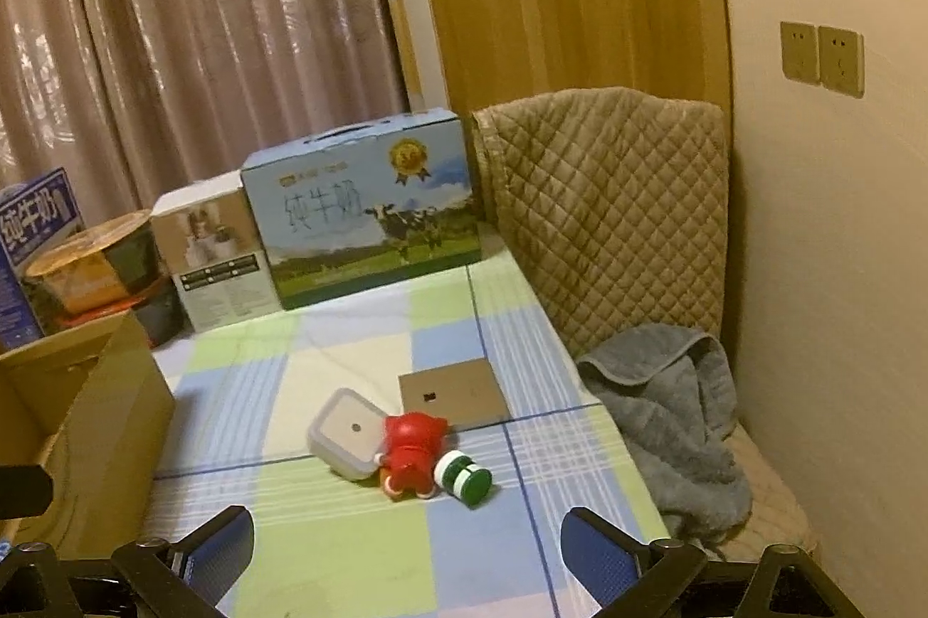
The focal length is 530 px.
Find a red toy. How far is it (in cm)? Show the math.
Pixel: (415, 438)
Opposite edges: (411, 490), (417, 413)
Size in the image = √((417 - 411)² + (490 - 413)²) = 77 px
Actual size ≈ 6.3 cm
Distance from the camera = focal length × actual size / size in the image = 530 × 6.3 / 77 = 43.4 cm
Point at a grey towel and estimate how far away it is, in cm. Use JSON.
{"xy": [664, 380], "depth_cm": 76.4}
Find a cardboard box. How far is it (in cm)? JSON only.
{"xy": [79, 402], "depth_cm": 37.3}
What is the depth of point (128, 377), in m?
0.471
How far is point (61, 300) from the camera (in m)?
0.611
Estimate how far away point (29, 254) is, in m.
0.617
